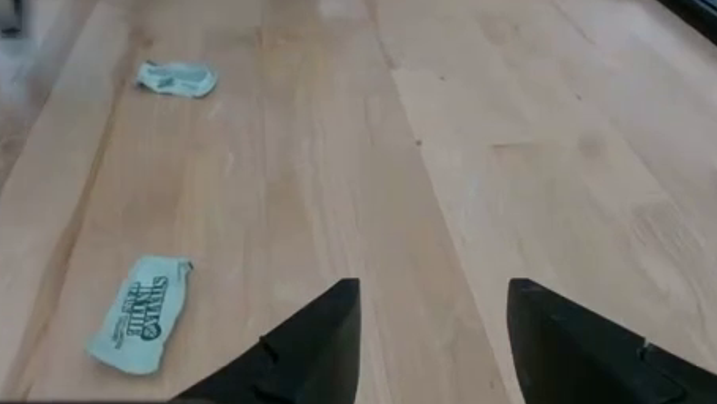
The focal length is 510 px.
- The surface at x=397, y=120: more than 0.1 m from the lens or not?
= yes
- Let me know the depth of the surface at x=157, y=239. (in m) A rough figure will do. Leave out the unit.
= 0.26
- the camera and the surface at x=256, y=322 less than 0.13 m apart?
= no
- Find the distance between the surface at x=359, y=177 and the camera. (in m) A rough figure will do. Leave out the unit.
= 0.30
